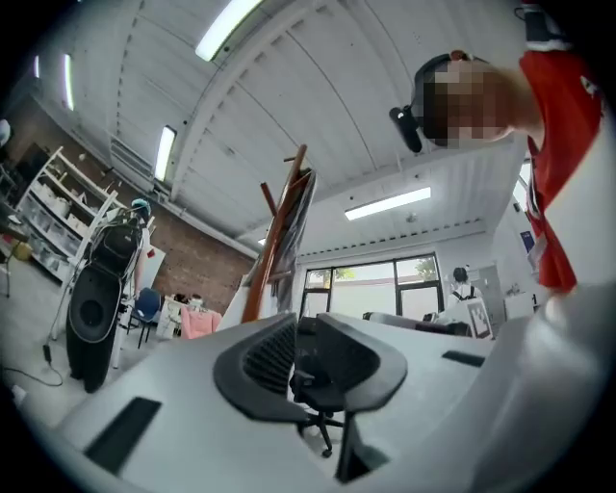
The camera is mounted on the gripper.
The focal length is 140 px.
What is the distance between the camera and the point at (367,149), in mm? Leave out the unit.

1539

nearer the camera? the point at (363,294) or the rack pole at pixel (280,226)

rack pole at pixel (280,226)

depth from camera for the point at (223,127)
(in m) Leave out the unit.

1.432

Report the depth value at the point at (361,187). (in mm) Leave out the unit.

1931

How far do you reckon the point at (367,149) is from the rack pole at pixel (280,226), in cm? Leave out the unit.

181.7

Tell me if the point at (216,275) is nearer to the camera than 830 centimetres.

Yes.

